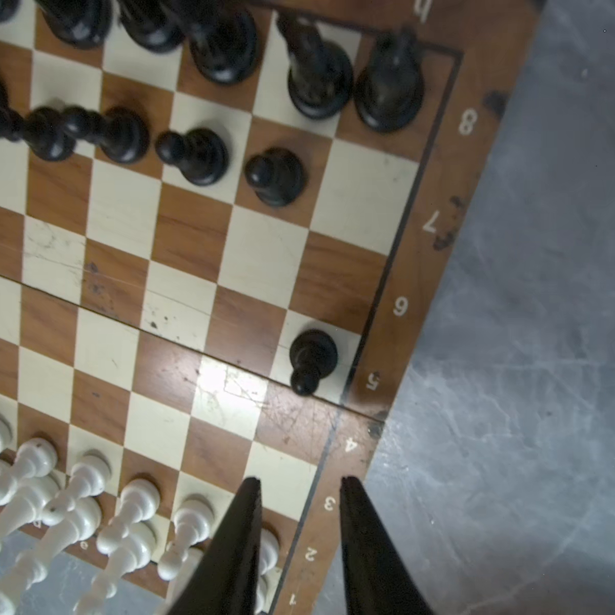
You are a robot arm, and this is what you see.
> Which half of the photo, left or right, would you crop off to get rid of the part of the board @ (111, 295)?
left
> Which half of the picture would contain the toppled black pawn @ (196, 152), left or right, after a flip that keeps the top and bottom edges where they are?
right
